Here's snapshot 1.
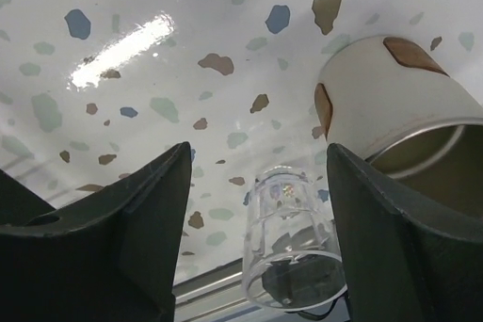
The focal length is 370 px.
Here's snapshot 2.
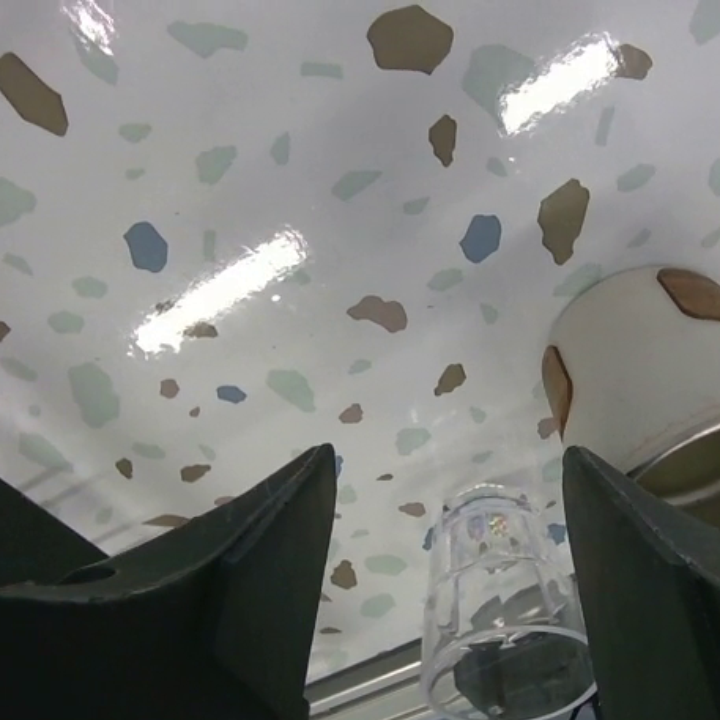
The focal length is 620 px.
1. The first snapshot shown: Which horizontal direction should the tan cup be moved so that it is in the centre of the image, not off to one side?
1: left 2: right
1: left
